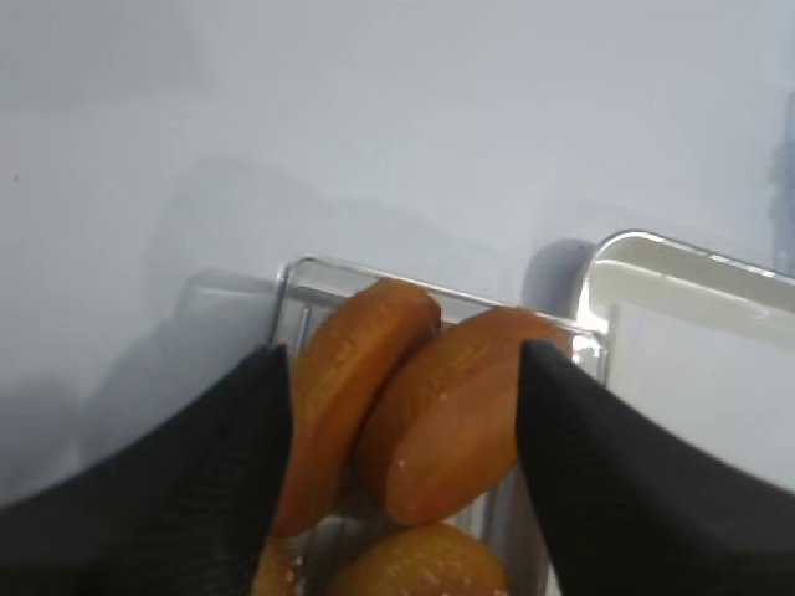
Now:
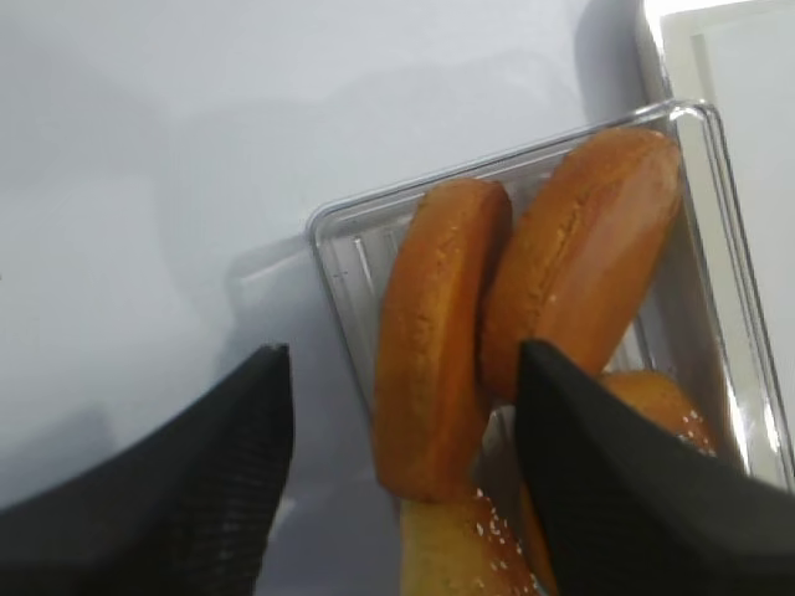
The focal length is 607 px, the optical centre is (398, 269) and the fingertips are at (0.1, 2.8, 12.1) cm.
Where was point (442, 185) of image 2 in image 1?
[400, 278]
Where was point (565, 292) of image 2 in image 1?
[456, 398]
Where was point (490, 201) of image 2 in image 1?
[428, 308]
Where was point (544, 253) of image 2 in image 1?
[452, 358]
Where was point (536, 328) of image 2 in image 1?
[421, 413]
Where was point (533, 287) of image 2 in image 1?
[433, 378]
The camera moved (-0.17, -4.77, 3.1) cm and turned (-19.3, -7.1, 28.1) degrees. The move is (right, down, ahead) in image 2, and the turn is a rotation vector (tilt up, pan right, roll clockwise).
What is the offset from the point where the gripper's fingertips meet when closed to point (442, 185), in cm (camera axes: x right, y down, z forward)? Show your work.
Same point in image 1: (400, 278)
Lens distortion: small
Corrected for the turn = (400, 278) rotated by (19.3, 7.1, -28.1) degrees = (428, 53)
Parallax in y = 53 - 185 = -132 px
Pixels from centre = 53 - 269 = -216 px
Depth = (focal length · move down - pixels from centre · move ahead) / parallax = (607 · (-4.77) - (-216) · 3.1) / (-132) = (-2895.39 - (-669.6)) / (-132) = -2225.79 / (-132) = 16.9 cm
Right of the camera = (x - centre x) · depth / focal length = (442 - 398) · 16.9 / 607 = 1.2 cm
Down from the camera = (y - centre y) · depth / focal length = (185 - 269) · 16.9 / 607 = -2.3 cm
From the fingertips = (right, down, depth) - fingertips = (1.2, -2.3, 16.9) - (0.1, 2.8, 12.1) = (1.1, -5.1, 4.8) cm
Would the fingertips close on that exact spot? no
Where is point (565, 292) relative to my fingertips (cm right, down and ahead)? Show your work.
Same point in image 1: (456, 398)
Lens distortion: small
Corrected for the turn = (456, 398) rotated by (19.3, 7.1, -28.1) degrees = (536, 138)
Parallax in y = 138 - 292 = -154 px
Pixels from centre = 138 - 269 = -131 px
Depth = (focal length · move down - pixels from centre · move ahead) / parallax = (607 · (-4.77) - (-131) · 3.1) / (-154) = (-2895.39 - (-406.1)) / (-154) = -2489.29 / (-154) = 16.2 cm
Right of the camera = (x - centre x) · depth / focal length = (565 - 398) · 16.2 / 607 = 4.5 cm
Down from the camera = (y - centre y) · depth / focal length = (292 - 269) · 16.2 / 607 = 0.6 cm
From the fingertips = (right, down, depth) - fingertips = (4.5, 0.6, 16.2) - (0.1, 2.8, 12.1) = (4.4, -2.2, 4.1) cm
Would the fingertips close on that exact spot? no
